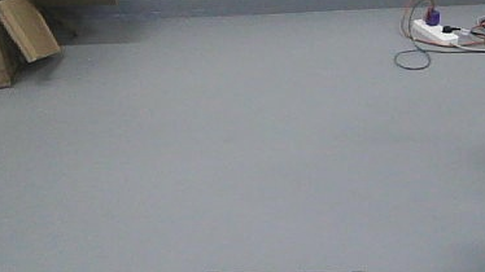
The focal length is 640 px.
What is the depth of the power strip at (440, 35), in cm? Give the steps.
Actual size ≈ 18.9 cm
Edges: (412, 27), (456, 40)
Size in the image = √((456 - 412)² + (40 - 27)²) = 46 px
Distance = focal length × actual size / size in the image = 640 × 18.9 / 46 = 263.0 cm
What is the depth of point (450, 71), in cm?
230.4
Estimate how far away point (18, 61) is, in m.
2.234
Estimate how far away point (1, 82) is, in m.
2.134
